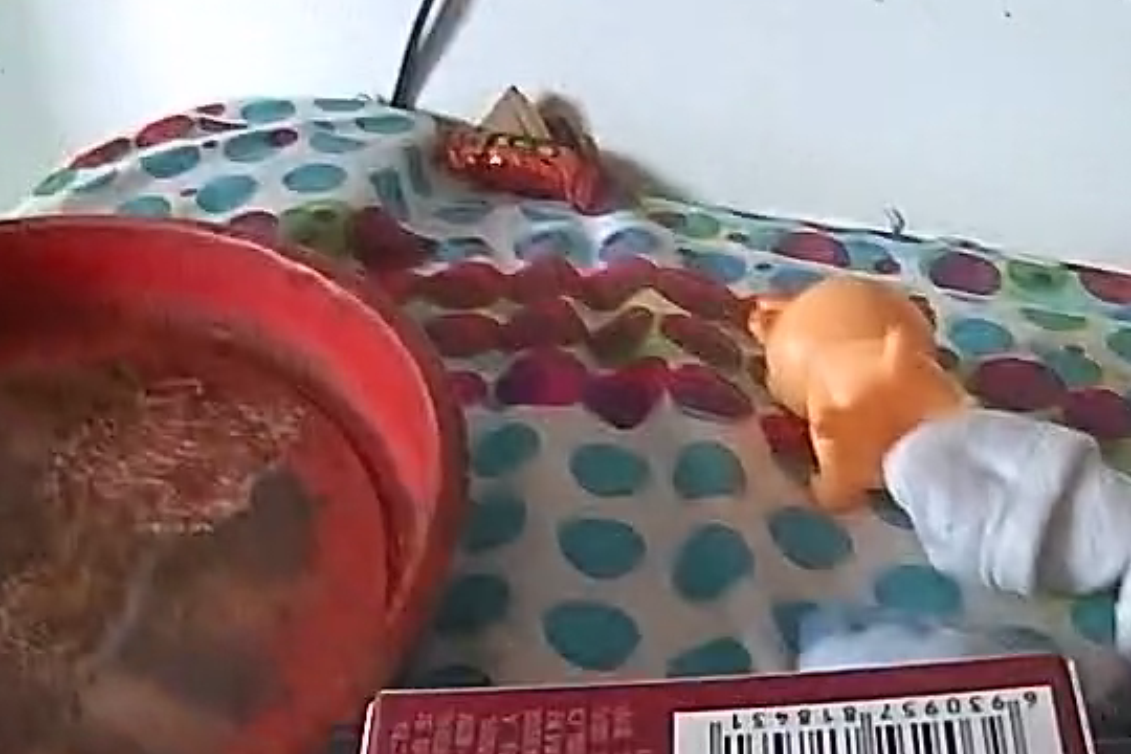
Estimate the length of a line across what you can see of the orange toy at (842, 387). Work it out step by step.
Actual size ≈ 4.7 cm
Endpoints: (790, 412), (936, 344)
Apparent size = √((936 − 790)² + (412 − 344)²) = 161 px
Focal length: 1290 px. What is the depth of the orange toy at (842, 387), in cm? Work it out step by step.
Distance = focal length × actual size / apparent size = 1290 × 4.7 / 161 = 37.7 cm
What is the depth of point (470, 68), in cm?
54.8
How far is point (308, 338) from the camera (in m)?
0.41
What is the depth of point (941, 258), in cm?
50.9
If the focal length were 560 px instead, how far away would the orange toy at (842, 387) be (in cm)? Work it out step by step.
Distance = focal length × actual size / apparent size = 560 × 4.7 / 161 = 16.3 cm
